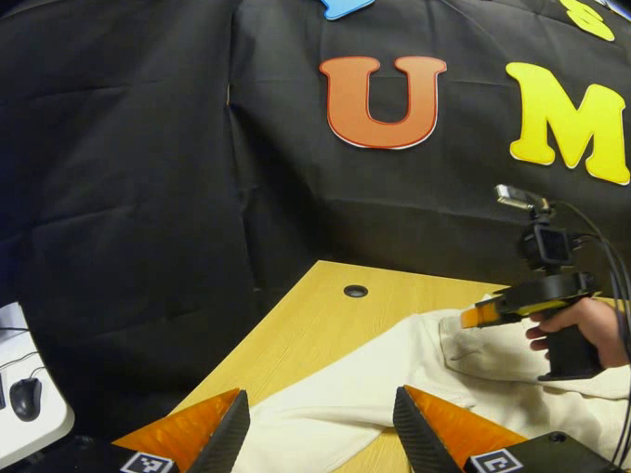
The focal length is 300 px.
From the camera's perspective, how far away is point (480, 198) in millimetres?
622

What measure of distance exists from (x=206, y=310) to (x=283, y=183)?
46.1 cm

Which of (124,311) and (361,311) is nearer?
(361,311)

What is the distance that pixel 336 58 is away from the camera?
65.4cm

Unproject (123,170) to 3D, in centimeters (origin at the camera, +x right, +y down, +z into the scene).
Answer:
(-46.4, -19.7, 59.8)

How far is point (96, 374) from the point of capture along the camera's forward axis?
59.7 cm

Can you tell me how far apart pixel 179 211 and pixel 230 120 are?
0.32 meters

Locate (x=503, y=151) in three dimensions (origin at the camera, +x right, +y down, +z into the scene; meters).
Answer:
(0.429, -0.241, 0.567)

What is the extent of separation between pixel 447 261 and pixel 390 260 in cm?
15.0

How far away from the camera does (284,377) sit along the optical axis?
0.36 m

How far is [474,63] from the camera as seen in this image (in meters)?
0.53

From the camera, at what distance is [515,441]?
62 millimetres

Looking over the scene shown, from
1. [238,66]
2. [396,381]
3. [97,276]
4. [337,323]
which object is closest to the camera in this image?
[396,381]

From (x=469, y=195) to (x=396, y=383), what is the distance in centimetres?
51.4

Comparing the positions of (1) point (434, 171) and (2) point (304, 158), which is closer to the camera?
(1) point (434, 171)

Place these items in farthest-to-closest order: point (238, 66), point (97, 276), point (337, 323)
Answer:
point (238, 66), point (97, 276), point (337, 323)

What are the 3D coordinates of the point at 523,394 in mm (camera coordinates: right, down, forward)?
(283, 232, 272)

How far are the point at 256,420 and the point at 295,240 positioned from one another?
24.20 inches

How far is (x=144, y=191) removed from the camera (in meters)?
0.64

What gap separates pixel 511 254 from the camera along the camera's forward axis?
0.62m

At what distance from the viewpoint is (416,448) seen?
0.09 metres

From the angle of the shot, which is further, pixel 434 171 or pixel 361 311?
pixel 434 171

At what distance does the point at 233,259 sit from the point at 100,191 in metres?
0.43
